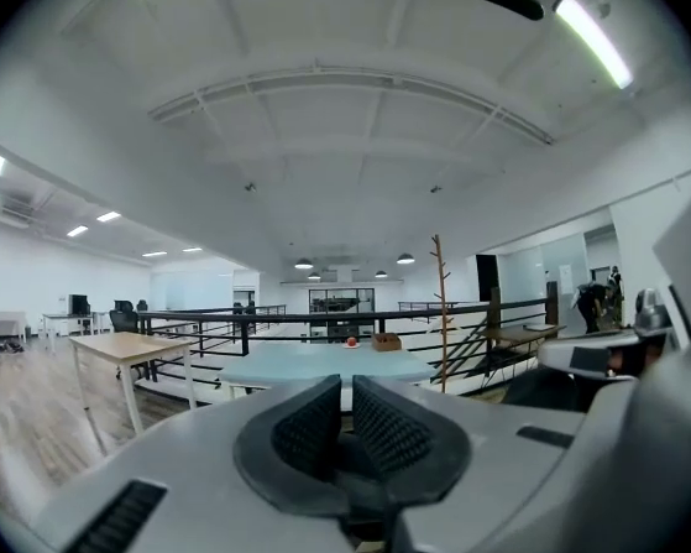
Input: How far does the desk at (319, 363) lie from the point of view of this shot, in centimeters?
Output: 121.6 cm
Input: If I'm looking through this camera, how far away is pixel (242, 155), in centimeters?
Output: 280.2 cm
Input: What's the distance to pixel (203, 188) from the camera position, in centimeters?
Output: 277.3 cm
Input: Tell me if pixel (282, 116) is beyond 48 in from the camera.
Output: Yes
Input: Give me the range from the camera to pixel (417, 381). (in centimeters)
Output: 93.0 cm
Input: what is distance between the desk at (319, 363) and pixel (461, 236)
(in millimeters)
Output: 5212 mm
